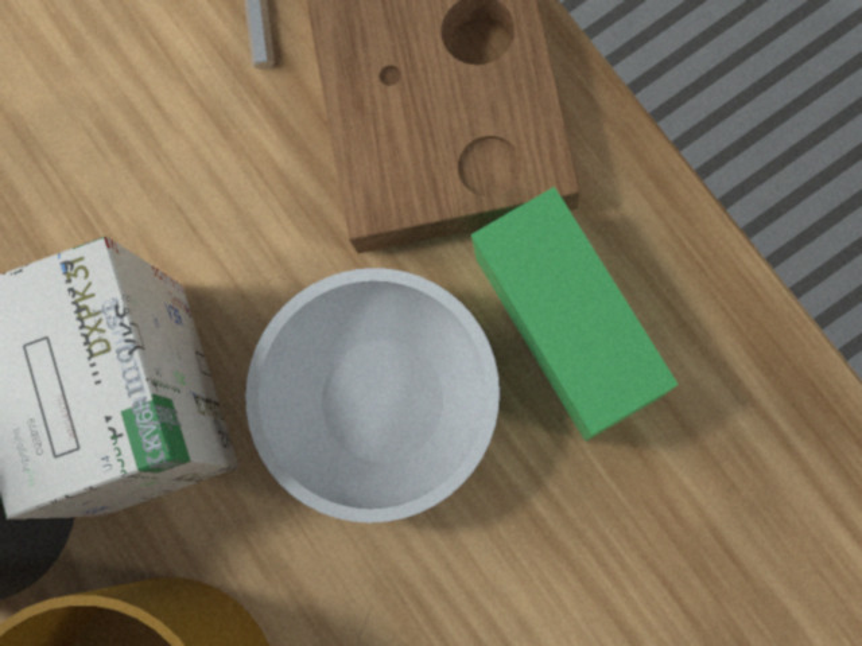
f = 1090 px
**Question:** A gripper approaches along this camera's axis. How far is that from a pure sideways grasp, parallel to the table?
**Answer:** 79°.

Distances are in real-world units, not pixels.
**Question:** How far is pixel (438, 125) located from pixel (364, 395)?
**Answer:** 10.7 cm.

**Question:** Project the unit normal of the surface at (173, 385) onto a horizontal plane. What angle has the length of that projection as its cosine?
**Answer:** 0°.

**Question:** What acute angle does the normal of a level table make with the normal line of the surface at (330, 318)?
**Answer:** 55°.

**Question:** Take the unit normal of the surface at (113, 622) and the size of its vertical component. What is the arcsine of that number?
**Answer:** 90°.

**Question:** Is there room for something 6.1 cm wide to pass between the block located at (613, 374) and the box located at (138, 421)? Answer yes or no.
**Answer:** Yes.

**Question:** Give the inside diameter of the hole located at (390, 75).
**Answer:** 0.8 cm.

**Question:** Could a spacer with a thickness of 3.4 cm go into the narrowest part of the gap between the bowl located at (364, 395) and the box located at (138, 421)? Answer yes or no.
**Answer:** No.

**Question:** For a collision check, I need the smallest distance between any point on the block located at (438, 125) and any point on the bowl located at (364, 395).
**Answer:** 1.6 cm.

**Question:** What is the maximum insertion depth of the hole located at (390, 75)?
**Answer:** 0.3 cm.

